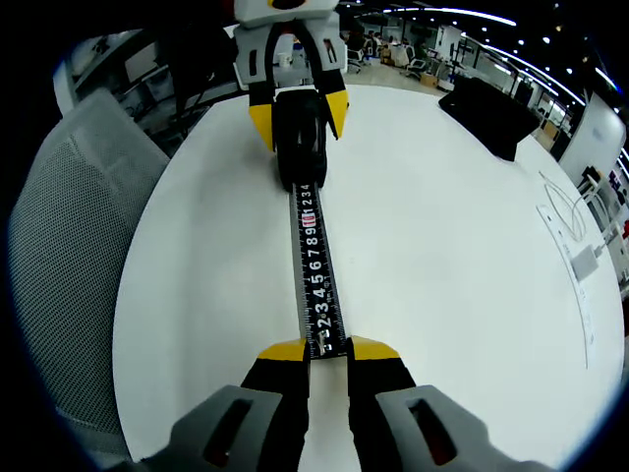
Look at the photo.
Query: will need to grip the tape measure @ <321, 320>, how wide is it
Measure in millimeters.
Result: Maybe 25 mm.
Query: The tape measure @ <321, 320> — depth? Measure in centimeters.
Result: Roughly 12.4 cm.
